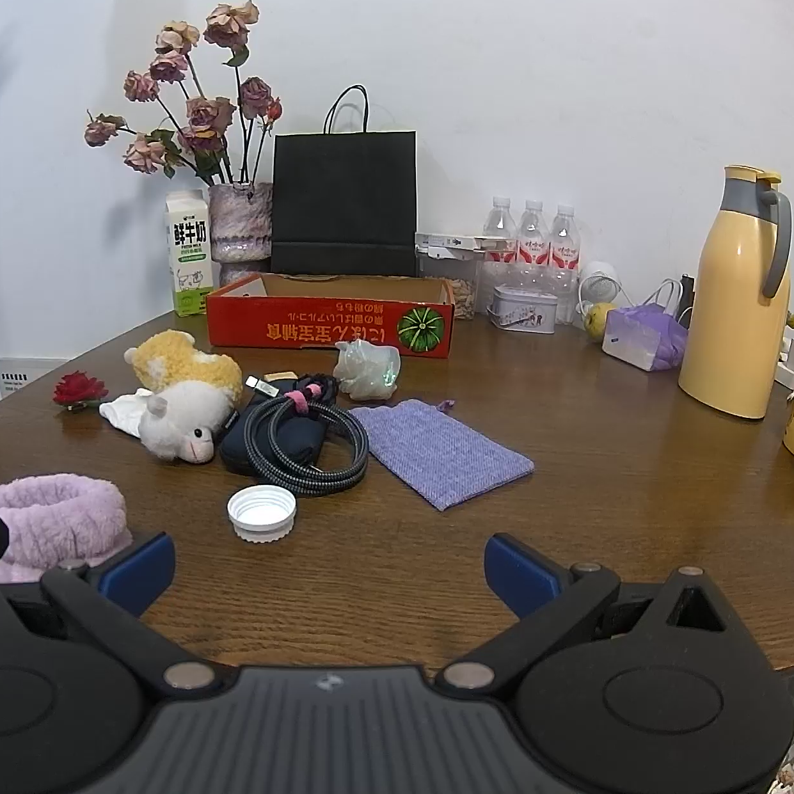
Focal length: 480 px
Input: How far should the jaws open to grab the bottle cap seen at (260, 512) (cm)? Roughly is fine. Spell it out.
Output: four centimetres
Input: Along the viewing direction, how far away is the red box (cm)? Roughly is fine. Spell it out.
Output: sixty-one centimetres
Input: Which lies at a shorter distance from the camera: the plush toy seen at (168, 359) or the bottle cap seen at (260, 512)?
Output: the bottle cap
